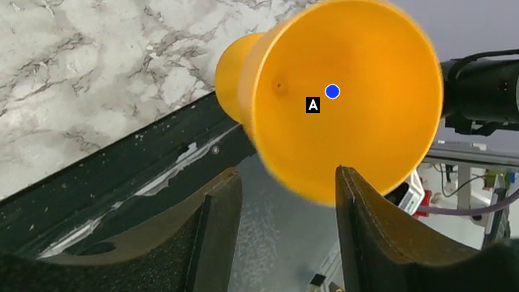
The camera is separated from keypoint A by 222 millimeters.
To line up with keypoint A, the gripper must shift right.
